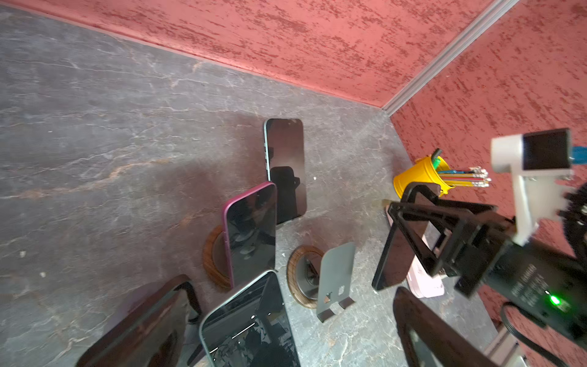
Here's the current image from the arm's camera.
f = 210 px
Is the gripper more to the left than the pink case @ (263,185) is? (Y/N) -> N
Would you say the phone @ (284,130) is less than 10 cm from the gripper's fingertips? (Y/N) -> N
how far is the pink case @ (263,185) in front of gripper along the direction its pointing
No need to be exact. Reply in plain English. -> Roughly 14 cm.
